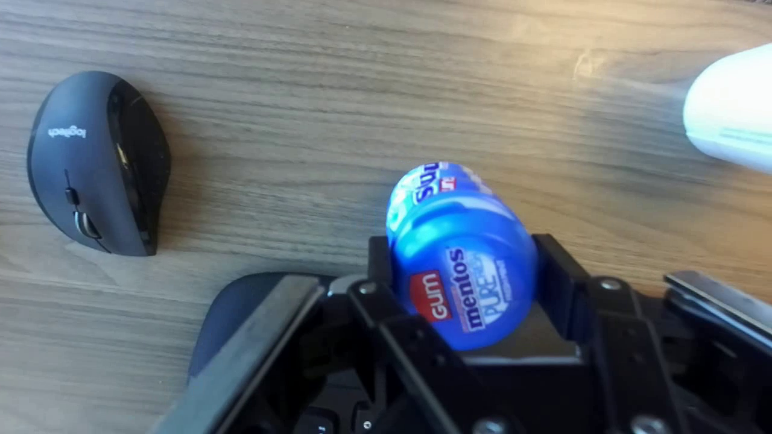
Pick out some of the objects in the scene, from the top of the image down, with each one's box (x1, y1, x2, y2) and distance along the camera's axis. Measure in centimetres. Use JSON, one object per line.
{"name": "white plastic bottle", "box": [683, 43, 772, 173], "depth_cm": 21.8}
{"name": "black computer mouse", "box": [27, 71, 171, 256], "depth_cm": 23.0}
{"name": "black computer mouse", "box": [188, 272, 335, 381], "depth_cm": 26.8}
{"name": "black keyboard", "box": [293, 371, 375, 434], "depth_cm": 26.7}

